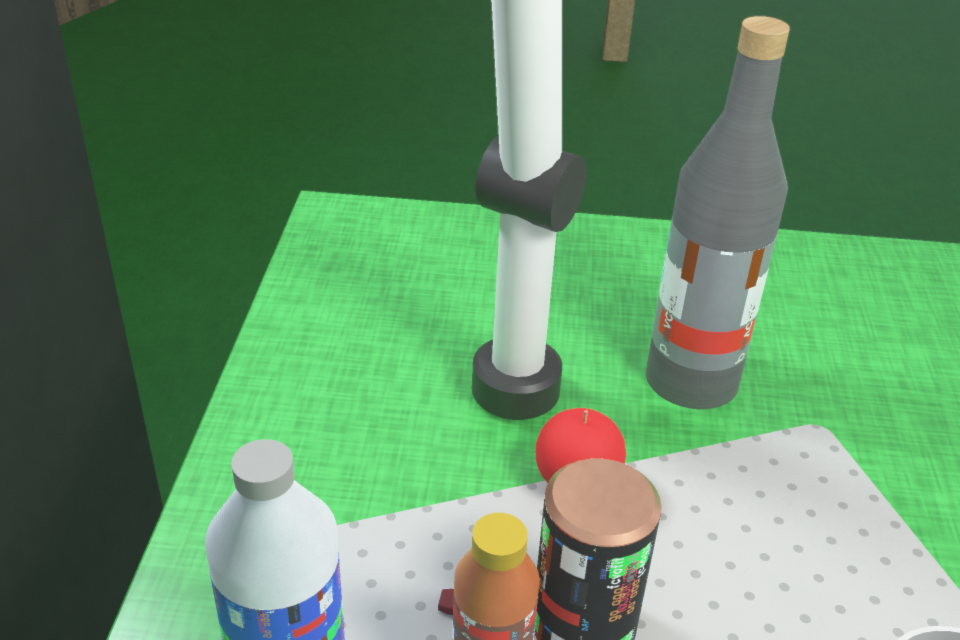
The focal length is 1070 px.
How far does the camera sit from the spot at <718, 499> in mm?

Around 772 millimetres.

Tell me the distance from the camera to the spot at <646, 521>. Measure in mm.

Its depth is about 592 millimetres.

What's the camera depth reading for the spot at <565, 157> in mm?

Close to 711 millimetres.

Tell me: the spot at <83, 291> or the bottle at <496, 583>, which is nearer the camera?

Looks like the bottle at <496, 583>.

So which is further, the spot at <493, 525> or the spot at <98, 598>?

The spot at <98, 598> sits farther back.

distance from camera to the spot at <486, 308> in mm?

The depth is 940 millimetres.

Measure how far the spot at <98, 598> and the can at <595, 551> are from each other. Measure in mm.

Close to 833 millimetres.

